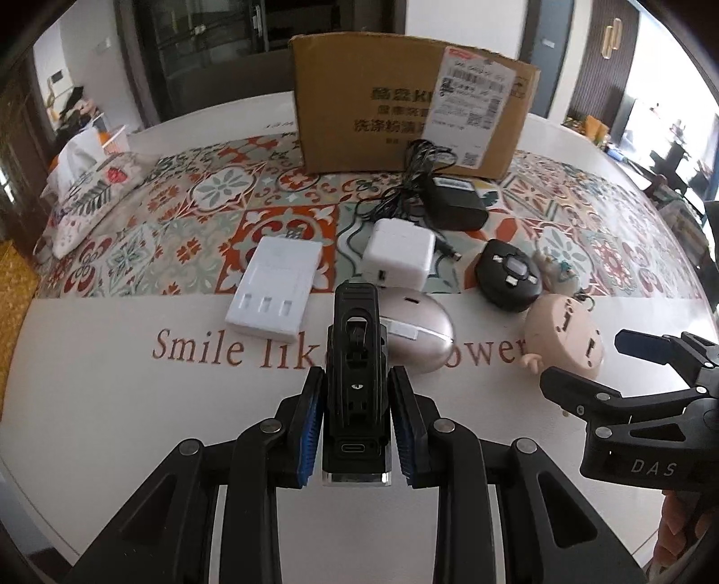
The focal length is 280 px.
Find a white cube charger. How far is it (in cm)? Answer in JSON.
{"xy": [400, 248], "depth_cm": 17.7}
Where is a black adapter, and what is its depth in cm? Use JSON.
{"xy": [453, 203], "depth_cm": 20.3}
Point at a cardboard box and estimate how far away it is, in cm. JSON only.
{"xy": [355, 81], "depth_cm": 18.5}
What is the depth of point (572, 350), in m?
0.127
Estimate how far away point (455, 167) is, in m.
0.266
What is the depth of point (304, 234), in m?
0.224
